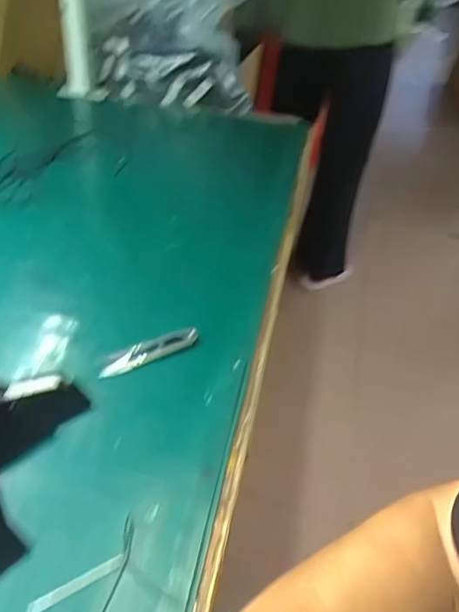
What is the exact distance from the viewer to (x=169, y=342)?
0.508 meters

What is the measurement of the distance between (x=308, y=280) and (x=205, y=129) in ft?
3.124

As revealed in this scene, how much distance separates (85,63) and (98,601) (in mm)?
880

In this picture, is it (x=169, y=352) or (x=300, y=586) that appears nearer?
(x=300, y=586)

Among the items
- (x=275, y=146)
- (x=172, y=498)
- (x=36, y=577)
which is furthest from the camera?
(x=275, y=146)

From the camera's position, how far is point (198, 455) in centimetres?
41.1

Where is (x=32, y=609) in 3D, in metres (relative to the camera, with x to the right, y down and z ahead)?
(-0.132, 0.203, 0.313)

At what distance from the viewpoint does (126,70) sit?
3.178ft

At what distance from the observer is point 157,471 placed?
39.2 centimetres

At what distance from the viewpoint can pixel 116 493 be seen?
0.378 meters

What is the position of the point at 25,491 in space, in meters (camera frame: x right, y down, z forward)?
(-0.161, 0.146, 0.378)

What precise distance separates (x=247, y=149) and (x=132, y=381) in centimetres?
62.7

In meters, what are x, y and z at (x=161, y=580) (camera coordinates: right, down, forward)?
(-0.047, 0.193, 0.334)

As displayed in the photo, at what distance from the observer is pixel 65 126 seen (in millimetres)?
935

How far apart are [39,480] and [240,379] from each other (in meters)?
0.202

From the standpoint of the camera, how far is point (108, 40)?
935mm

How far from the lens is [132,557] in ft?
1.129

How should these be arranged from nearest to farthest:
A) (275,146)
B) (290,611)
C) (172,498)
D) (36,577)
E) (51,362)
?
1. (290,611)
2. (36,577)
3. (172,498)
4. (51,362)
5. (275,146)

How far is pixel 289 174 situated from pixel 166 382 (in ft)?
1.934

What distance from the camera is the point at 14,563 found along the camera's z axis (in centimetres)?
33.4

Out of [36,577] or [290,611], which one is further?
[36,577]

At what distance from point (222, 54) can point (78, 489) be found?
0.790 metres
